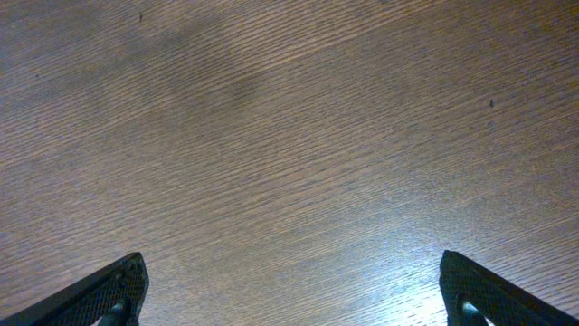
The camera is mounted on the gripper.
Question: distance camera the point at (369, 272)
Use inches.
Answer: Approximately 8.4 inches

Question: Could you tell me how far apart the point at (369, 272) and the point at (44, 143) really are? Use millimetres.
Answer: Approximately 258 millimetres

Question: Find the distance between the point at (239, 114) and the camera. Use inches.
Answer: Approximately 8.4 inches

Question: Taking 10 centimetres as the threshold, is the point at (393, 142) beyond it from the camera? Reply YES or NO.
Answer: YES

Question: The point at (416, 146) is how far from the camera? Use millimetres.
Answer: Approximately 211 millimetres

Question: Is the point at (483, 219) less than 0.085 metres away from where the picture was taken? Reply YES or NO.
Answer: NO

